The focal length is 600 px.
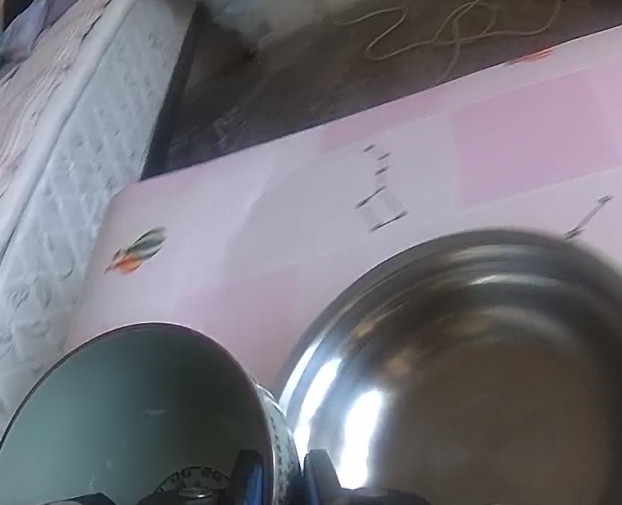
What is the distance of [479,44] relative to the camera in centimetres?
119.4

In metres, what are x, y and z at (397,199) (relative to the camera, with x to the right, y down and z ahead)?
(0.052, -0.033, 0.359)

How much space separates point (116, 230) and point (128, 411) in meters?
0.362

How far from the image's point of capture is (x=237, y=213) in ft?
1.436

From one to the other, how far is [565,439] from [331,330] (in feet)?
0.378

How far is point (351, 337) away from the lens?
27.2 cm

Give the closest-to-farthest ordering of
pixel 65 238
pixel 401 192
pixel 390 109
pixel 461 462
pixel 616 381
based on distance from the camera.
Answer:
pixel 616 381, pixel 461 462, pixel 401 192, pixel 390 109, pixel 65 238

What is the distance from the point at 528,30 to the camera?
1.139 meters

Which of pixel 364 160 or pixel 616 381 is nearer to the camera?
pixel 616 381

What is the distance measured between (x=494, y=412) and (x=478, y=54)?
1.087 metres

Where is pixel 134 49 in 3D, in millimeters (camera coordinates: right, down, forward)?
(-355, -427, 1149)

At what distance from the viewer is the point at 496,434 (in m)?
0.239

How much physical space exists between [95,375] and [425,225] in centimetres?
21.4

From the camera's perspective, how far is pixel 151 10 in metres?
1.253

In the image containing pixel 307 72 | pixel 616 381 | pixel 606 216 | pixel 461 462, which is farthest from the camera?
pixel 307 72

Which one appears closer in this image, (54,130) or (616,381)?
(616,381)

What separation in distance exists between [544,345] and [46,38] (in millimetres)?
1220

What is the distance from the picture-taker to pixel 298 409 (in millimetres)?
260

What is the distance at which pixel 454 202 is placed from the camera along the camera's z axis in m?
0.335

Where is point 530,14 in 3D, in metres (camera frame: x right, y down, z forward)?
(0.474, -0.524, 1.167)

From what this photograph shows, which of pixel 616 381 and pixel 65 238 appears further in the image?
pixel 65 238

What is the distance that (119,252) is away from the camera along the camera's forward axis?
48.5 centimetres

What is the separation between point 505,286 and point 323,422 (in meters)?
0.101
